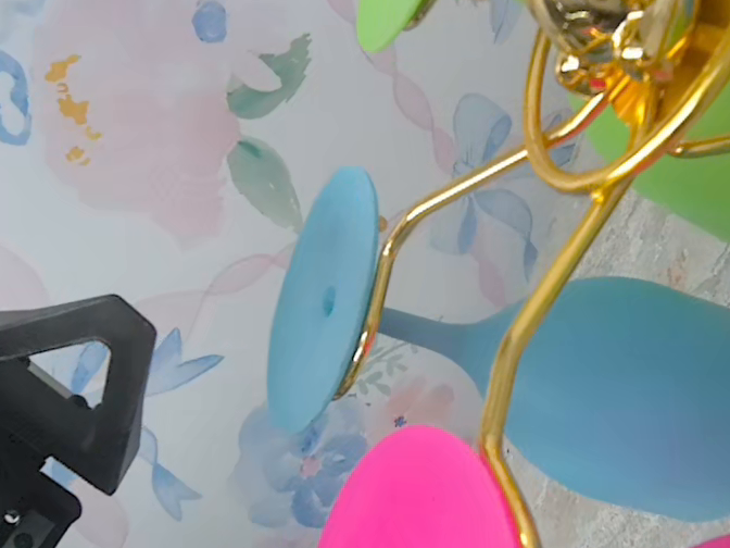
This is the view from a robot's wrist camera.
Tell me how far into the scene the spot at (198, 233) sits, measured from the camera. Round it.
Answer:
65 cm
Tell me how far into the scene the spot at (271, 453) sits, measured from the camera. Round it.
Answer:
71 cm
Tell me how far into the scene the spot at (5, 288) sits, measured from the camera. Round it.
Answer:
62 cm
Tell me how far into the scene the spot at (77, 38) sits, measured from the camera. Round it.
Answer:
60 cm
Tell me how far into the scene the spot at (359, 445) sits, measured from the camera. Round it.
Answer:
73 cm
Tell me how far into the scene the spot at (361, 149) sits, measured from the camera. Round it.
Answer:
68 cm
